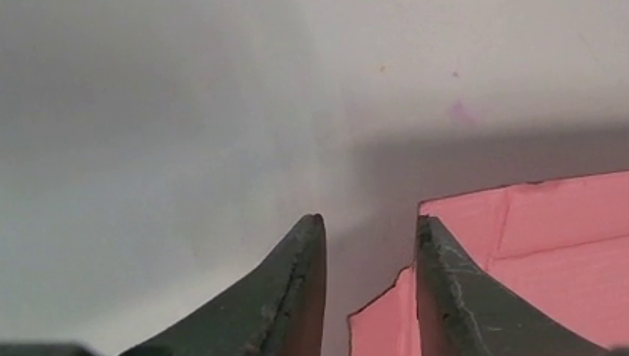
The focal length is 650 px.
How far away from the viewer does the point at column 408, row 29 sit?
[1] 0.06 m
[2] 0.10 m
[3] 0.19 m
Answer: [3]
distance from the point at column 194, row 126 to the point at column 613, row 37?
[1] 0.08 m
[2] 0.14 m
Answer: [2]
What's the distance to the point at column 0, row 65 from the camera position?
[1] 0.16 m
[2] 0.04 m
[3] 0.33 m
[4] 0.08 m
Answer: [1]
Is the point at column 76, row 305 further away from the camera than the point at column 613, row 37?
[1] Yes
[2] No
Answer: [2]
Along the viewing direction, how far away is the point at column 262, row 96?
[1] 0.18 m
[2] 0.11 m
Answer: [1]
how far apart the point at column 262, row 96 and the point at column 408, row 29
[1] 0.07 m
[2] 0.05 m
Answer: [2]
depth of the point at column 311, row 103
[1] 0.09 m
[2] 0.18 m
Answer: [2]
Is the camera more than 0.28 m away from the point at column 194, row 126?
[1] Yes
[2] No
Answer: [2]
